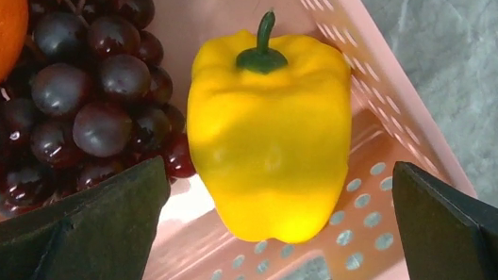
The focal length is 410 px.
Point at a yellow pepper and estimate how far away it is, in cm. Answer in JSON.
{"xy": [270, 134], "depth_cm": 15.3}
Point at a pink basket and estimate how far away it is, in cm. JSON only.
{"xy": [359, 16], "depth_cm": 12.5}
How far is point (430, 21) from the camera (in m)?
0.212
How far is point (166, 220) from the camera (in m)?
0.228
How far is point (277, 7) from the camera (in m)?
0.199
